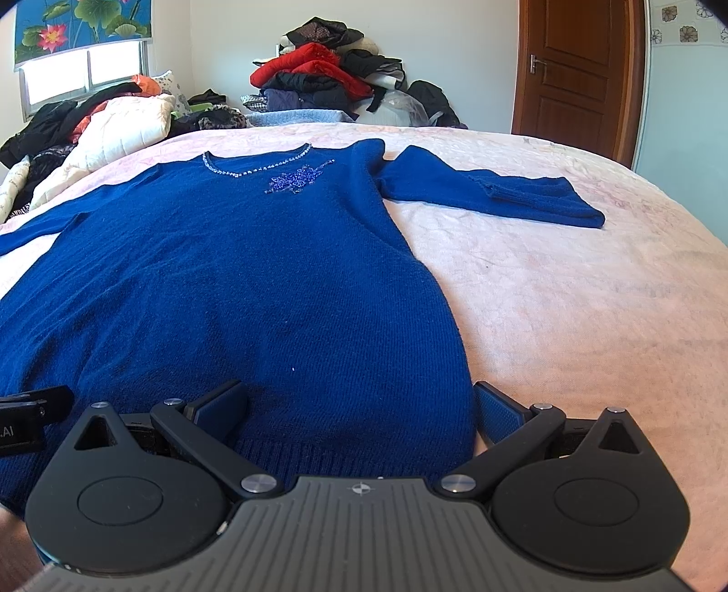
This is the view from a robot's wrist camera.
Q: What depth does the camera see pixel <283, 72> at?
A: 151.1 centimetres
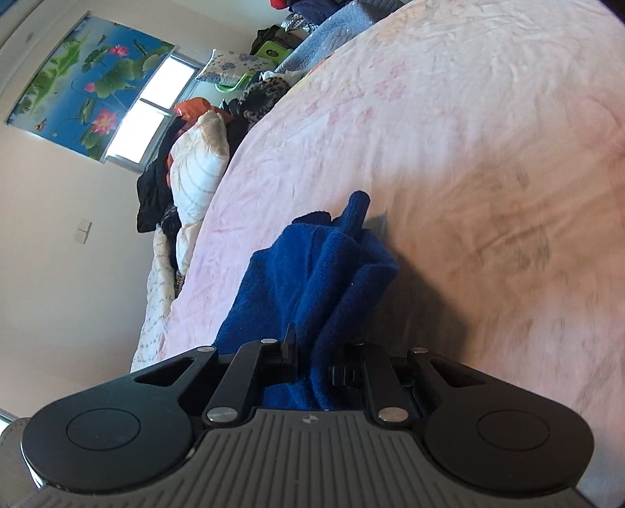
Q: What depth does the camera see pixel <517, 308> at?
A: 10.9 centimetres
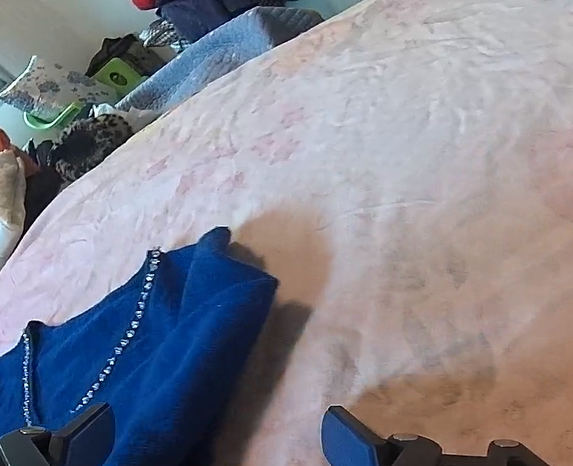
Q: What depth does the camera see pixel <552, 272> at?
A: 13.8 centimetres
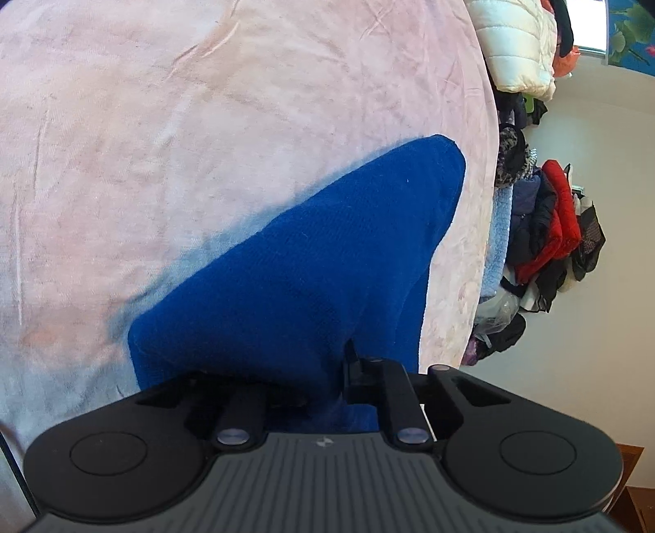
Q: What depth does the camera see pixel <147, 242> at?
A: 9.8 centimetres
